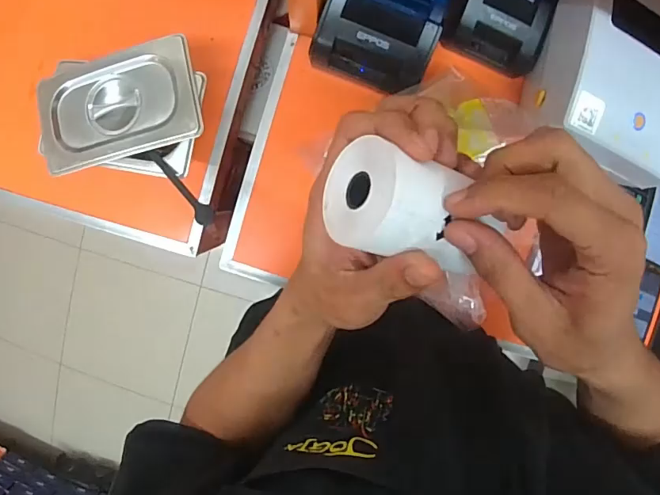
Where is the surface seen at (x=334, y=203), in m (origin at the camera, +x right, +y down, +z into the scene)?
(0.002, -0.020, 0.222)

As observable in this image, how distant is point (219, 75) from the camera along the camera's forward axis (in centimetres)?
54.4

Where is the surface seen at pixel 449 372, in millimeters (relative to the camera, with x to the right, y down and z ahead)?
(88, 91, 340)

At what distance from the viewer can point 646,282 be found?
0.589 meters

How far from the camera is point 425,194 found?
0.200 m

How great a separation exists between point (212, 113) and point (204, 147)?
4.3 cm

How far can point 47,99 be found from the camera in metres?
0.441

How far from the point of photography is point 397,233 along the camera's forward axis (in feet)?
0.657

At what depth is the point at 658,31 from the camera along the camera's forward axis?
0.395 meters

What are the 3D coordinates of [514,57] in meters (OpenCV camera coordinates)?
(0.223, -0.222, 0.516)

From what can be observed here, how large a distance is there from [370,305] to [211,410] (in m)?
0.192

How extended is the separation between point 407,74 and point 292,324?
34.5cm

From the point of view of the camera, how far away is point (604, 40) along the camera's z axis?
1.283ft

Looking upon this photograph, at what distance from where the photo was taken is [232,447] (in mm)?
333

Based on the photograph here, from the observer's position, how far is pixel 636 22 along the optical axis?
39.1 cm
